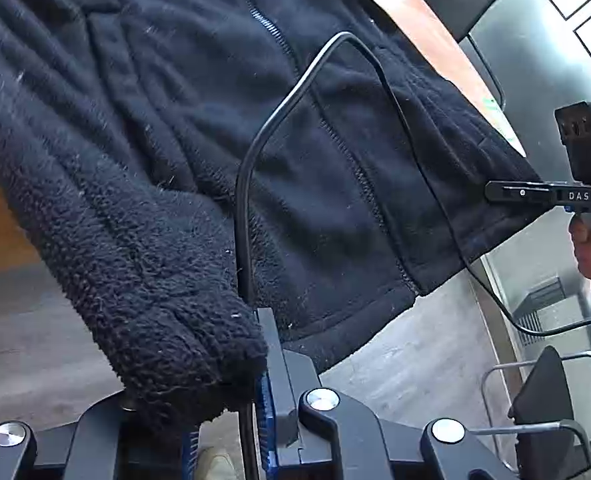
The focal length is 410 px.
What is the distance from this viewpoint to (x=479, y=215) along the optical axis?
16.40 inches

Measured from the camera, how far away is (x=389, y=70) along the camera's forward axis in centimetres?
42.7

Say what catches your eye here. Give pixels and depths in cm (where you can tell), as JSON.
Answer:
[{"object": "chair", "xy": [553, 410]}, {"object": "black fleece jacket", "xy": [180, 77], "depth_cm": 25.0}, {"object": "black cable", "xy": [277, 115]}]

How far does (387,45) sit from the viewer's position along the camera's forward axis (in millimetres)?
483

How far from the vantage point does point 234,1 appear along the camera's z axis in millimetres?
322

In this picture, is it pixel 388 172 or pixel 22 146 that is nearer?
pixel 22 146

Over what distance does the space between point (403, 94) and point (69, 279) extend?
39.5 centimetres

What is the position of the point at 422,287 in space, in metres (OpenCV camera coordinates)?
(0.109, 0.040, 0.337)

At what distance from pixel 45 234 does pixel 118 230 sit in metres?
0.018

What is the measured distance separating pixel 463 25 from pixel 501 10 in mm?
278

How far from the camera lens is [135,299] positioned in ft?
0.254

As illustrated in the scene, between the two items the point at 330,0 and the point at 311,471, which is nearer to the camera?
the point at 311,471

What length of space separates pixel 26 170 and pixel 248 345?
0.073 metres

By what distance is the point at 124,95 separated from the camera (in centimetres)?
21.3

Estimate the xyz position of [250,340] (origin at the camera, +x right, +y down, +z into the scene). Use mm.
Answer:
(-9, 21, 82)

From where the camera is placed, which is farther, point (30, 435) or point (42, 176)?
point (42, 176)

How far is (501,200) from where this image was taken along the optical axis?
0.423 metres

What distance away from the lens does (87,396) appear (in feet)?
2.720
